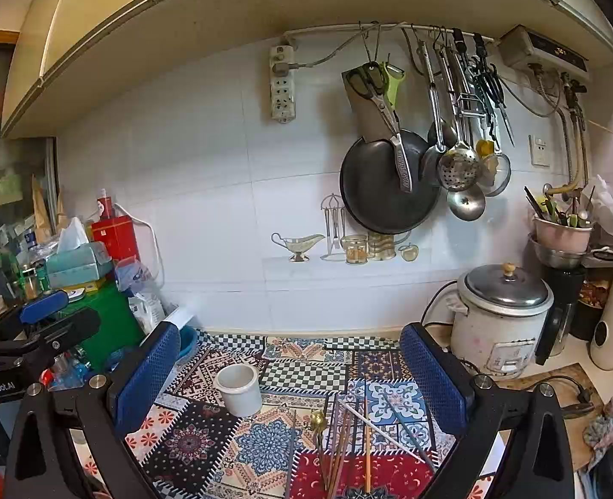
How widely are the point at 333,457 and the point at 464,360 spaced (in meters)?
0.355

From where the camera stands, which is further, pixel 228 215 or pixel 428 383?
pixel 228 215

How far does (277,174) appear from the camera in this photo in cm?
61.9

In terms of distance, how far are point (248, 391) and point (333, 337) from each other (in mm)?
312

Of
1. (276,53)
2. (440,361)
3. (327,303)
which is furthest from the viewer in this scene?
(327,303)

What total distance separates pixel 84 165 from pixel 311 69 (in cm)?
84.4

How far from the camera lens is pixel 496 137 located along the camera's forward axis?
437 millimetres

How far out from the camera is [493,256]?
0.600 m

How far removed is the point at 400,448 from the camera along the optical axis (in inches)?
14.03

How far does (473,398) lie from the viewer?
0.061 m

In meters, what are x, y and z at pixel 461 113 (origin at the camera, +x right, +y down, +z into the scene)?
(0.326, -0.279, 0.425)

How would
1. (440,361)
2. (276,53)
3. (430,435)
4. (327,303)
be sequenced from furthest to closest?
(327,303) > (276,53) > (430,435) > (440,361)

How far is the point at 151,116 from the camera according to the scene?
1.984ft

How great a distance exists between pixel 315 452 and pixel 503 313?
0.439 meters

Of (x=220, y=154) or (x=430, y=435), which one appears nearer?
(x=430, y=435)

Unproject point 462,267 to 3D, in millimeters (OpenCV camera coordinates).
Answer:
(423, 47, 622)

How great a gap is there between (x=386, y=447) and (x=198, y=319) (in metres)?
0.654

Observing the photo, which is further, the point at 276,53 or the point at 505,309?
the point at 276,53

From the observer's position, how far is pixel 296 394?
535 mm

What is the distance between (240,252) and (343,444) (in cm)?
52.4

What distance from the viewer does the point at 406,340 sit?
109 millimetres

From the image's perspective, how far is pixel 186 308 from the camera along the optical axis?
651 millimetres

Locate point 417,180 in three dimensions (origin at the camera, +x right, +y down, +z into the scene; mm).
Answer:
(235, -145, 507)
